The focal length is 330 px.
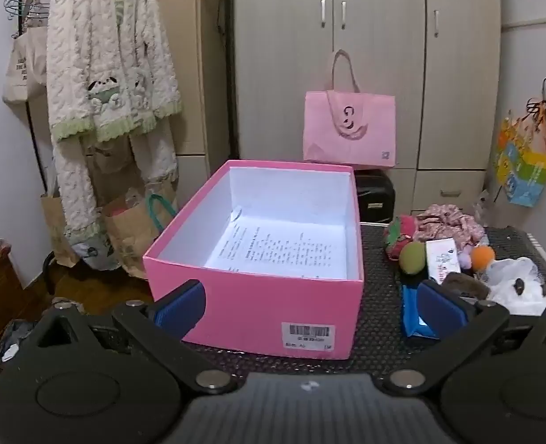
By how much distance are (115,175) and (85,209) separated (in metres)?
0.499

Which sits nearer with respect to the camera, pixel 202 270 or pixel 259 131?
pixel 202 270

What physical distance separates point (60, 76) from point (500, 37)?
1.608 m

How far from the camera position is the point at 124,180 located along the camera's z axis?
4.588 feet

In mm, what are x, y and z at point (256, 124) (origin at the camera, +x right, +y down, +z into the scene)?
(-66, -357, 1187)

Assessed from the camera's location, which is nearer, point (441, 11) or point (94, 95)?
point (94, 95)

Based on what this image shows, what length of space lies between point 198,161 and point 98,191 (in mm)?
523

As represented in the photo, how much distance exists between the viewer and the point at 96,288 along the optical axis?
1393 mm

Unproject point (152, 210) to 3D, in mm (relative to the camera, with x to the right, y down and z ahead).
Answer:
(-447, -38, 1172)

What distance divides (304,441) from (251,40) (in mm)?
1208

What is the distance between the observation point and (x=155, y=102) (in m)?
1.108

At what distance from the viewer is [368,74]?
107.2cm

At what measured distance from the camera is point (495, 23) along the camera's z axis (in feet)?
2.973

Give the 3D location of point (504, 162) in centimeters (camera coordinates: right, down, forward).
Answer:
(77.9, -19.4, 91.1)

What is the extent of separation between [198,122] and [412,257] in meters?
1.117

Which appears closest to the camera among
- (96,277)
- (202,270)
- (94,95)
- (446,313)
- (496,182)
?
(446,313)

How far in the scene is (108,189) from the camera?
4.671ft

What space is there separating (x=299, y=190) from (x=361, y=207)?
58.0 centimetres

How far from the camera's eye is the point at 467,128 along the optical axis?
113.1 cm

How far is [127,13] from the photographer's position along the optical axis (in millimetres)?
882

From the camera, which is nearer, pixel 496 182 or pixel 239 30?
pixel 239 30

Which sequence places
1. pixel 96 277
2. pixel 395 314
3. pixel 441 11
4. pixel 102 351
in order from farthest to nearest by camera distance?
pixel 96 277 > pixel 441 11 > pixel 395 314 > pixel 102 351

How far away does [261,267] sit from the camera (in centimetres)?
46.6
